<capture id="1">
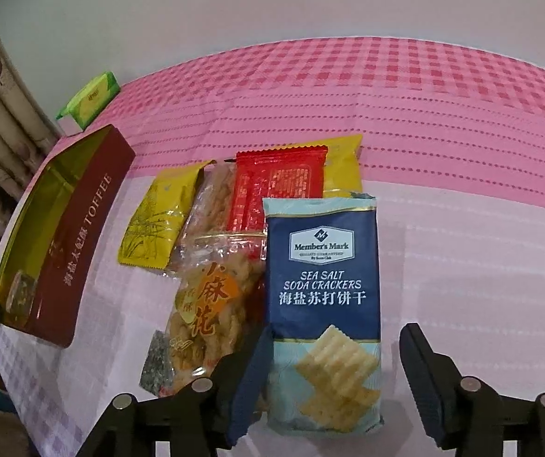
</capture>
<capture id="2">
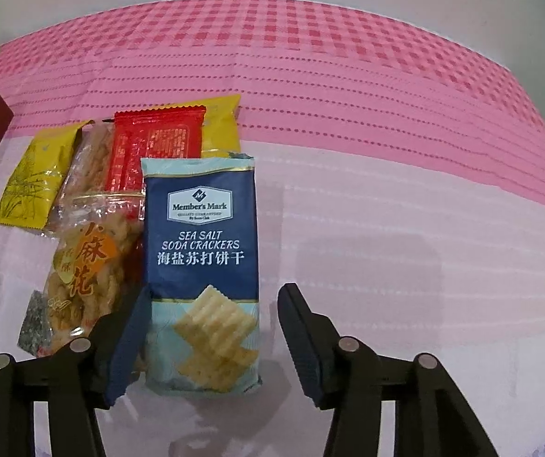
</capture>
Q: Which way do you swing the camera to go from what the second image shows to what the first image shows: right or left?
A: Left
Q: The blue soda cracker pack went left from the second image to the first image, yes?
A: No
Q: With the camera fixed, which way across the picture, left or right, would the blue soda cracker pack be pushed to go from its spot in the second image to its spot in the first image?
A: Right
